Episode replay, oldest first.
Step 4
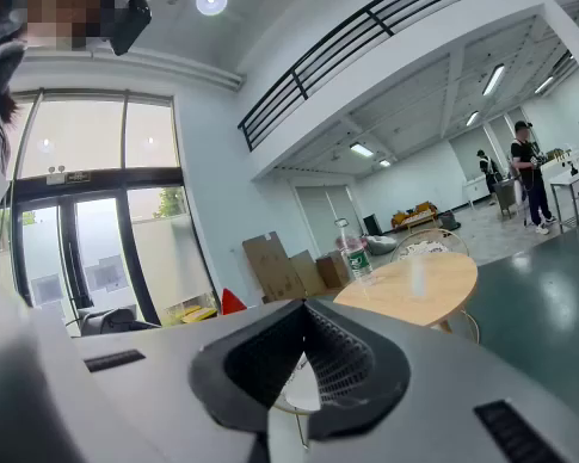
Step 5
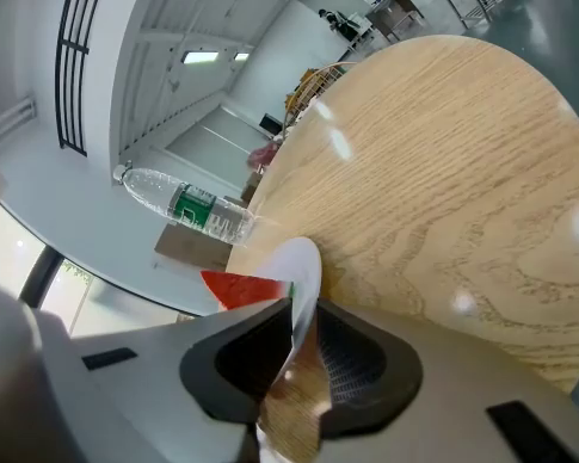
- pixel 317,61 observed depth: 3.91 metres
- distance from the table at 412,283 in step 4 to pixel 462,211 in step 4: 6.17 metres
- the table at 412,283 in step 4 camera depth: 0.57 metres
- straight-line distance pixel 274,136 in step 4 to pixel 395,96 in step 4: 2.05 metres
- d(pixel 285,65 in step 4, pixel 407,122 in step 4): 2.74 metres
